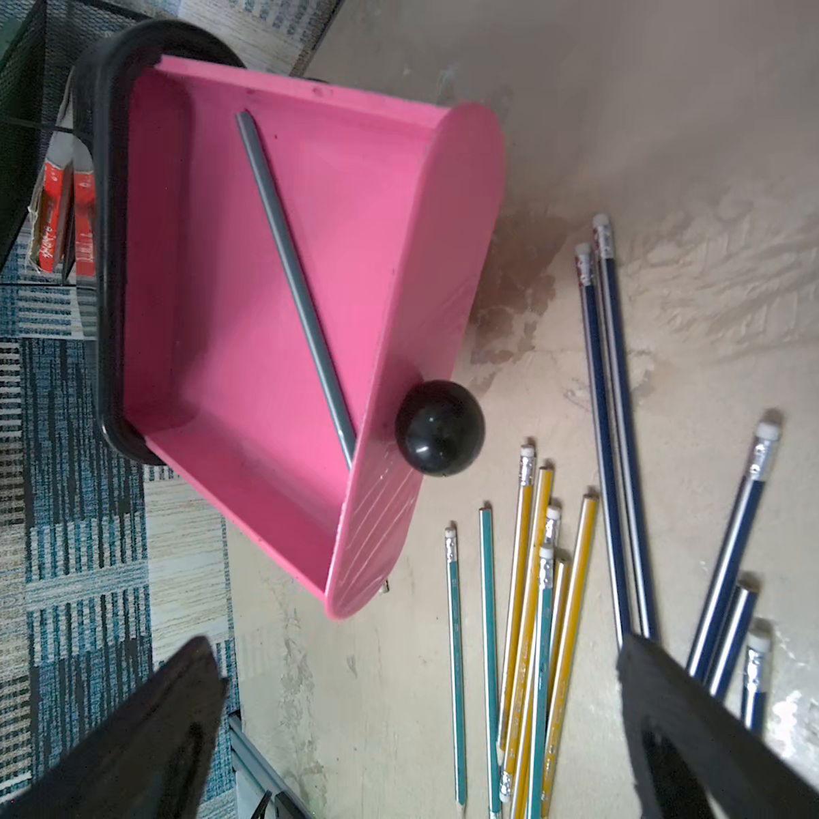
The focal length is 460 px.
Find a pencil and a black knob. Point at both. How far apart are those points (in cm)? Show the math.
Pencil: at (527, 450), depth ≈ 25.1 cm
Black knob: at (441, 419), depth ≈ 14.9 cm
Offset across the image ≈ 5.6 cm
Depth offset = 25.1 - 14.9 = 10.2 cm
Straight-line distance = √(offset across the image² + depth offset²) = √(5.6² + 10.2²) = 11.6 cm
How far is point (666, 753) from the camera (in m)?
0.082
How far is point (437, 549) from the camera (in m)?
0.321
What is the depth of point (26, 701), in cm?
61.4
